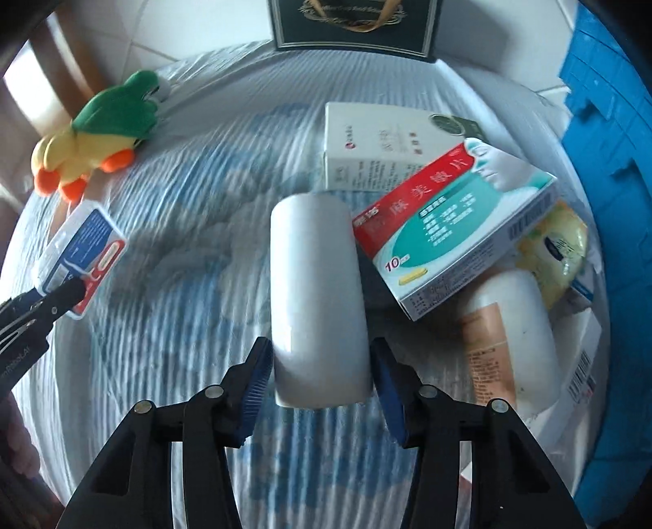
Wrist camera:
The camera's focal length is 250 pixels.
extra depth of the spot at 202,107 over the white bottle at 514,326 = 15.2 cm
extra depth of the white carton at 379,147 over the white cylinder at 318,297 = 4.6 cm
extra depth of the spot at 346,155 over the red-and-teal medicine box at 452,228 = 4.6 cm
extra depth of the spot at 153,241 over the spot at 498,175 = 7.3 cm
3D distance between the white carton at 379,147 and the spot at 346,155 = 2.4 cm
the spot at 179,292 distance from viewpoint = 15.4 cm
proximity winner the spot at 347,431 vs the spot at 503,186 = the spot at 503,186
